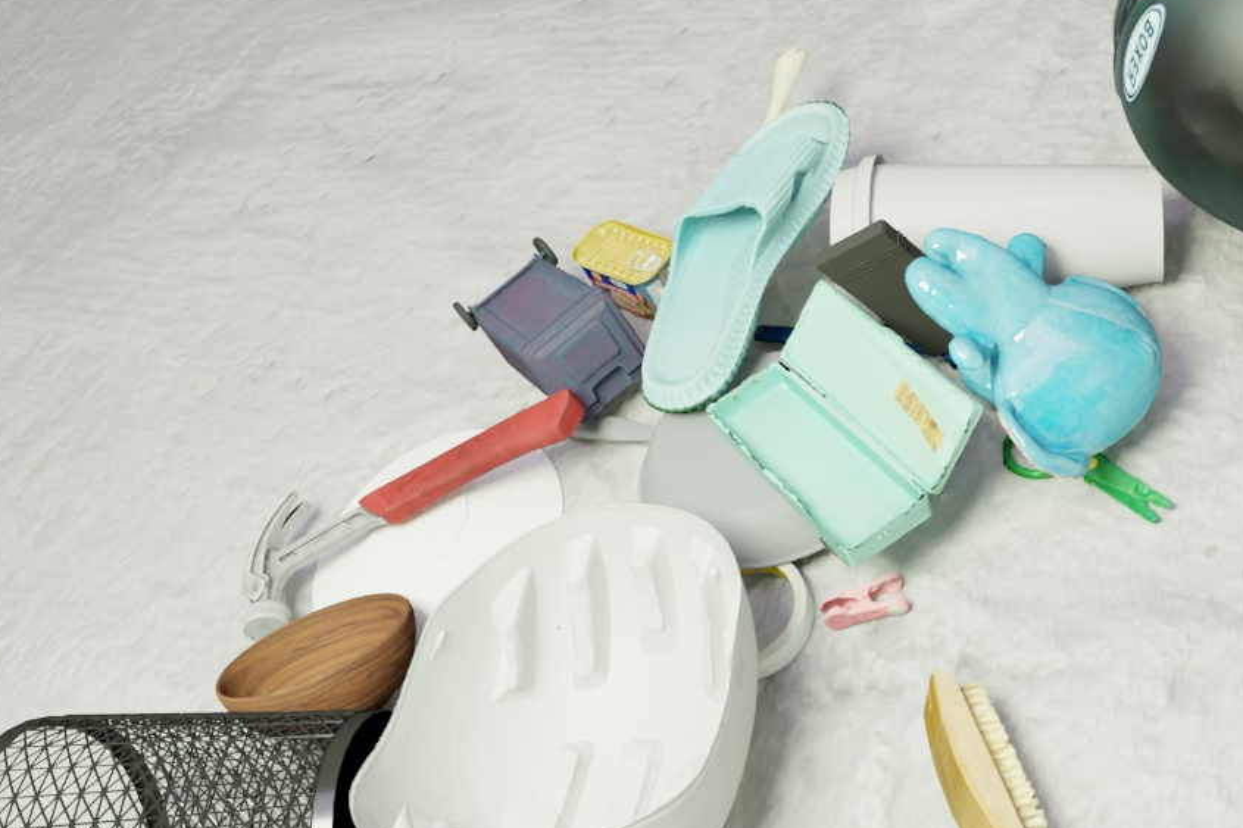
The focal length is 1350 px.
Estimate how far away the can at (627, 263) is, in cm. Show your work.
Edges: (571, 252), (665, 284)
Actual size parallel to the image plane ≈ 8.4 cm
Size in pixels = √((665 - 571)² + (284 - 252)²) = 99 px
Depth = focal length · actual size / size in pixels = 1350 · 8.4 / 99 = 114.5 cm
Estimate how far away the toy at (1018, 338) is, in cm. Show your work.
Edges: (944, 227), (1120, 440)
Actual size parallel to the image plane ≈ 17.9 cm
Size in pixels = √((1120 - 944)² + (440 - 227)²) = 276 px
Depth = focal length · actual size / size in pixels = 1350 · 17.9 / 276 = 87.6 cm
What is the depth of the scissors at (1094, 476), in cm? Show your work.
Edges: (1001, 444), (1175, 505)
Actual size parallel to the image plane ≈ 12.1 cm
Size in pixels = √((1175 - 1001)² + (505 - 444)²) = 184 px
Depth = focal length · actual size / size in pixels = 1350 · 12.1 / 184 = 88.8 cm
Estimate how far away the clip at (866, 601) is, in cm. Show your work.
Edges: (821, 621), (908, 599)
Actual size parallel to the image plane ≈ 5.9 cm
Size in pixels = √((908 - 821)² + (621 - 599)²) = 90 px
Depth = focal length · actual size / size in pixels = 1350 · 5.9 / 90 = 88.5 cm
